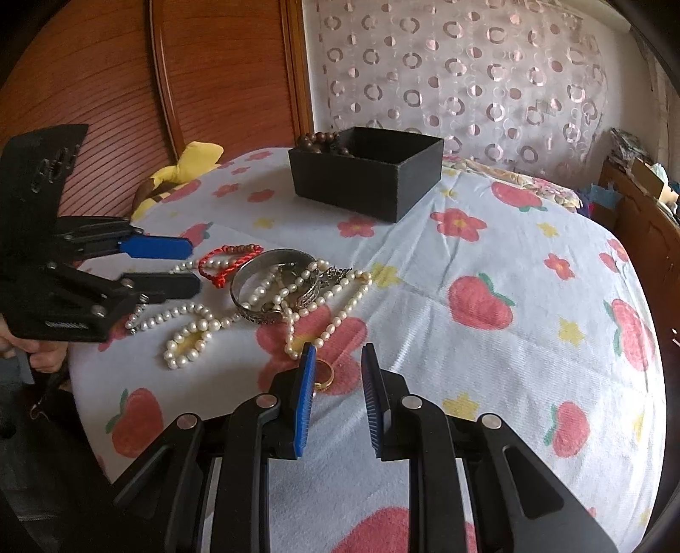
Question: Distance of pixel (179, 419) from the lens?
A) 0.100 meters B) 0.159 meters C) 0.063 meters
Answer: C)

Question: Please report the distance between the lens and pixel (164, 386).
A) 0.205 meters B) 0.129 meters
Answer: B)

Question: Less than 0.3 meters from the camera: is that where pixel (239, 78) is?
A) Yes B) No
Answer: B)

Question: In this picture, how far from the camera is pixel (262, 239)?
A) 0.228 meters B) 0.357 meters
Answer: A)

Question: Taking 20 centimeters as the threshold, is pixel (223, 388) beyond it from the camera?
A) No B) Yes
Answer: A)

